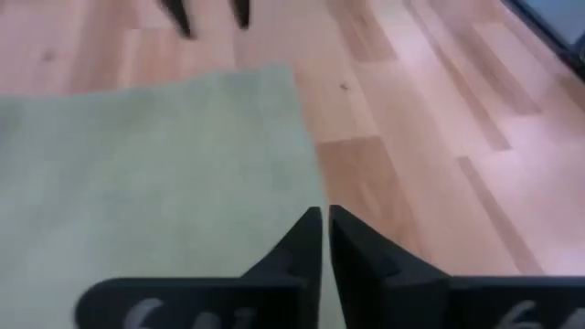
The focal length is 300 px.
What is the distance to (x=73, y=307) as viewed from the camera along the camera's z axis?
13.8 centimetres

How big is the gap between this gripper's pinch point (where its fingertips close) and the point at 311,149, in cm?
8.8

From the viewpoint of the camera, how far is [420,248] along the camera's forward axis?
6.34 inches

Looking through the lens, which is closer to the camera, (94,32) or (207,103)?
(207,103)

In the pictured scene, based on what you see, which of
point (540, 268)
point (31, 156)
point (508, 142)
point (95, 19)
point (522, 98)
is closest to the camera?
point (540, 268)

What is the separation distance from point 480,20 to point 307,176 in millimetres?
247

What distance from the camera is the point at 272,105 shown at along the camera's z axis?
21.1 cm

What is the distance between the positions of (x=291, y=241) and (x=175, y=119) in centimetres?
15.8

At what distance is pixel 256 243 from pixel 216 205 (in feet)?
0.11

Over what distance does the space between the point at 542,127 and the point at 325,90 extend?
0.16 metres

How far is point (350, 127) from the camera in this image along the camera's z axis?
20.4 cm

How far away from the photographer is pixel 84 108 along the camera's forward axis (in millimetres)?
203

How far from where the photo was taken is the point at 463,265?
0.16 m

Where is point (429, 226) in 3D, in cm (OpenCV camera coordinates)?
(7.6, 3.4, 16.8)

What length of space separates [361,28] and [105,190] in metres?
0.24

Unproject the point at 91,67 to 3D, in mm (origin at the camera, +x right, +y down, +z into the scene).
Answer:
(-156, -77, 224)

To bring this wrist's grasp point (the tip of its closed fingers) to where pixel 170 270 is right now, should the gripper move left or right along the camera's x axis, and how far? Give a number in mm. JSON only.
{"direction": "left", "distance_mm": 73}

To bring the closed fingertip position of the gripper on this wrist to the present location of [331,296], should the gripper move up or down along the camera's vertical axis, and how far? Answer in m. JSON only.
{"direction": "down", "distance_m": 0.045}

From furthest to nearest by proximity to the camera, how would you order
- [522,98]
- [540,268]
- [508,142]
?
[522,98] → [508,142] → [540,268]

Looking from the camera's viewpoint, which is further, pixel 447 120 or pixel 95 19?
pixel 95 19

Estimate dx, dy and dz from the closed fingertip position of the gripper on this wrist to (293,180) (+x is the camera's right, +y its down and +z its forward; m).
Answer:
(-0.011, -0.011, 0.070)

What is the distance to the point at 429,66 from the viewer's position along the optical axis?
0.24 metres

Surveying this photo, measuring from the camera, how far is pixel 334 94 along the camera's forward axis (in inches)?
8.65

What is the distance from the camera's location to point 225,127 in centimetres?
19.9

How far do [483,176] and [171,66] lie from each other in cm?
23.6

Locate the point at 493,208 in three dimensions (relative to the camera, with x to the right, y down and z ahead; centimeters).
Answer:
(11.9, 2.5, 17.6)

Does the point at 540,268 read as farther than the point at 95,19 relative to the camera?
No
